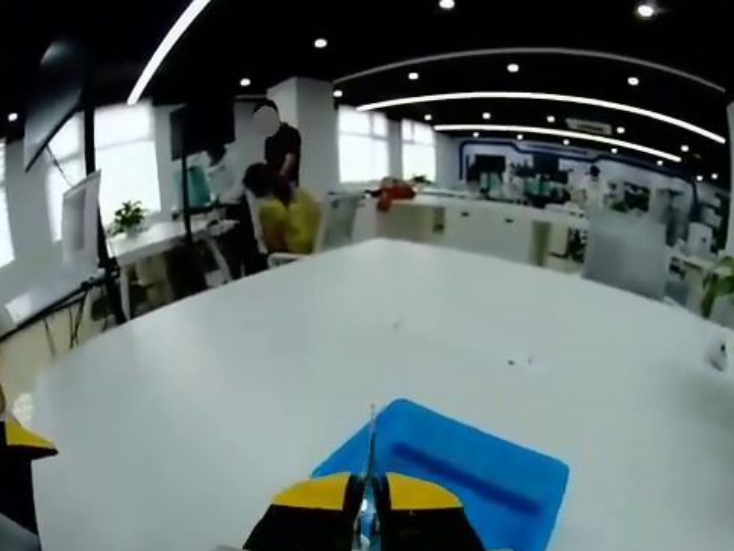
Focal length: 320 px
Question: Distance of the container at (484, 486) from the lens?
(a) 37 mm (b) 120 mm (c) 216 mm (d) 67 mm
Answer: (c) 216 mm

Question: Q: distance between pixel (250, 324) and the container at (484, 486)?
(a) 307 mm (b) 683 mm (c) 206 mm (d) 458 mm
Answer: (d) 458 mm

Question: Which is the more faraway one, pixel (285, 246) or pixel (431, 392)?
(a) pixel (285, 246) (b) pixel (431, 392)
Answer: (a) pixel (285, 246)

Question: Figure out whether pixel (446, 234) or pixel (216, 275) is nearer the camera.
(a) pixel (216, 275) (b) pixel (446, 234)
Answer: (a) pixel (216, 275)

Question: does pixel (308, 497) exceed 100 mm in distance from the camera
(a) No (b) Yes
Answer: (a) No

